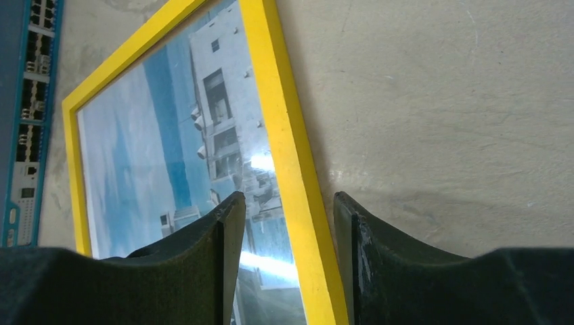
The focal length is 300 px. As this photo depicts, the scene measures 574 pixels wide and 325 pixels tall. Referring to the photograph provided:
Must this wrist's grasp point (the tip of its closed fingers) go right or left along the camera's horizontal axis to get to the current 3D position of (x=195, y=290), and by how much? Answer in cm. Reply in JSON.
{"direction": "left", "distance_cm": 2.3}

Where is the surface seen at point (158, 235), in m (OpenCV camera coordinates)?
(-0.130, 0.066, 0.283)

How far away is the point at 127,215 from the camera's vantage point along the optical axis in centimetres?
31.1

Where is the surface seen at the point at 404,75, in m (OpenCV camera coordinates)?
(0.065, -0.053, 0.169)

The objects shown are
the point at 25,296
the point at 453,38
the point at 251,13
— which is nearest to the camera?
the point at 25,296

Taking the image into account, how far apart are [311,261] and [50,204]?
47.2 cm

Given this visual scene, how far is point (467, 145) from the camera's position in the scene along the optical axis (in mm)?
152

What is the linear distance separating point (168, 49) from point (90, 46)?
18.8 cm

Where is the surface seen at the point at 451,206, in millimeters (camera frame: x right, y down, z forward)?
(84, 21, 156)

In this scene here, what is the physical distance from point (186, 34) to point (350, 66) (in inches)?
6.60

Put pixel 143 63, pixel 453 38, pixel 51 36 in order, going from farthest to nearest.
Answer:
pixel 51 36 → pixel 143 63 → pixel 453 38

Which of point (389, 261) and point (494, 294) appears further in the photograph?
point (389, 261)

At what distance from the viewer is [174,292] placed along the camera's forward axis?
0.200 feet

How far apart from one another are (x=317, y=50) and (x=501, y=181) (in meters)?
0.14

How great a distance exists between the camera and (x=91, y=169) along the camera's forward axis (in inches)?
14.04

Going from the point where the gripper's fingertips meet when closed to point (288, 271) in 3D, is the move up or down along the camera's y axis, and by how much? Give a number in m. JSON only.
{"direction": "down", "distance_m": 0.057}

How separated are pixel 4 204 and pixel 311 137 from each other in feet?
1.66

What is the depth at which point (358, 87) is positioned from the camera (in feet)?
0.60

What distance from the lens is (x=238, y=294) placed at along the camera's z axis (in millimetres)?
228

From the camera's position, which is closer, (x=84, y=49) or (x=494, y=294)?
(x=494, y=294)

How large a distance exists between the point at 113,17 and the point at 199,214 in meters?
0.28

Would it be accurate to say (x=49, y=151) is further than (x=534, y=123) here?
Yes

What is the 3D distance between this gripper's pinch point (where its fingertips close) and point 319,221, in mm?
44

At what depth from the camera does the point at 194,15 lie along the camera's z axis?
0.866 ft

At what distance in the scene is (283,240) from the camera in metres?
0.21

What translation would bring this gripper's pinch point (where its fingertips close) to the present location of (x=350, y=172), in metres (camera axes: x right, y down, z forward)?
(0.038, -0.012, 0.037)

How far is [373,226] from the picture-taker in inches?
3.82
